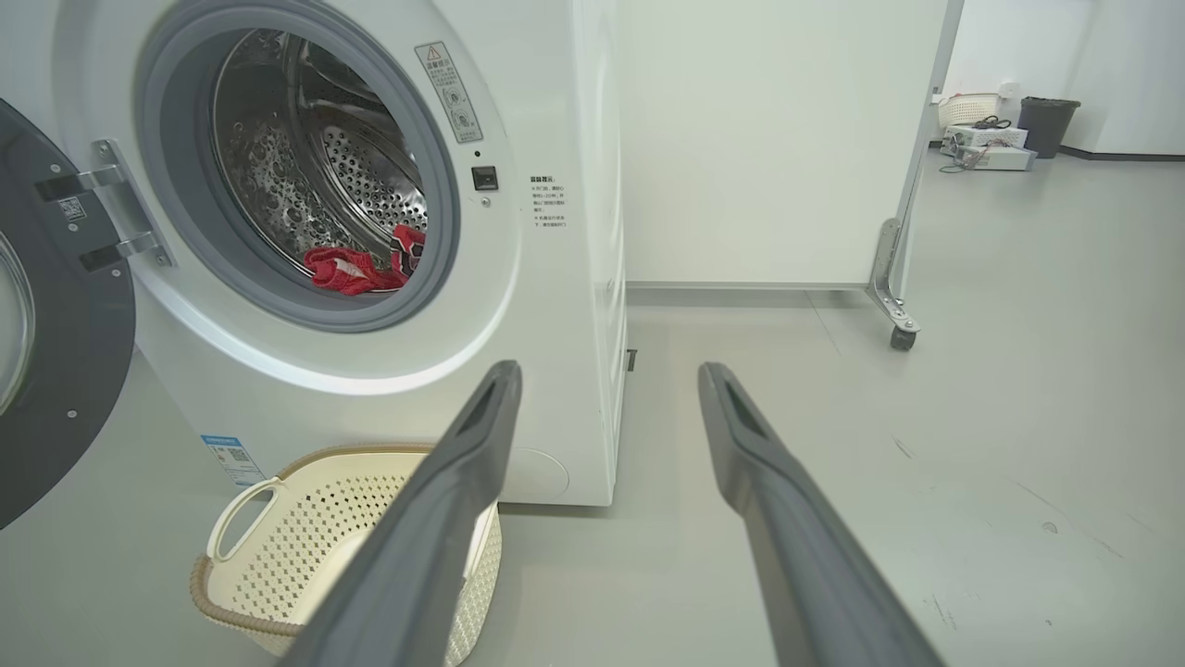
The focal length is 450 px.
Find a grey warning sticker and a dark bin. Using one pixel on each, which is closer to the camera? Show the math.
Grey warning sticker: at (433, 54), depth ~ 35.2 cm
Dark bin: at (1047, 114), depth ~ 230.0 cm
Compare the depths: 35.2 < 230.0
Closer to the camera: grey warning sticker
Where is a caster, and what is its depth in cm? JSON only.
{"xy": [903, 336], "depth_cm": 92.2}
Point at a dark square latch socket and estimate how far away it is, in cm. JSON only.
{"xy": [483, 172], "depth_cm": 40.5}
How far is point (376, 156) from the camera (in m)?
0.745
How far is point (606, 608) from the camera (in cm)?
52.5
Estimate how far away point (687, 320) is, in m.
1.087
